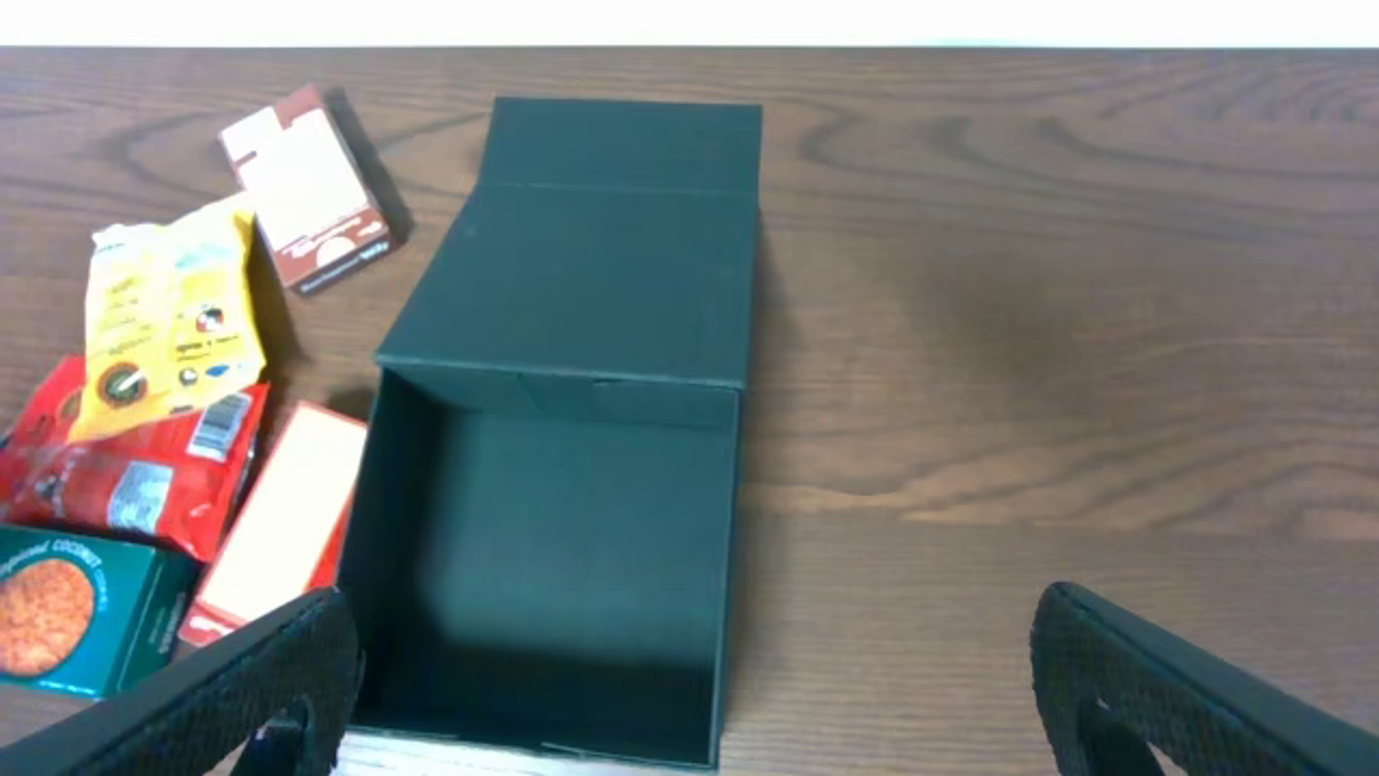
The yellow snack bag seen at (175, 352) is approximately 4.2in in width.
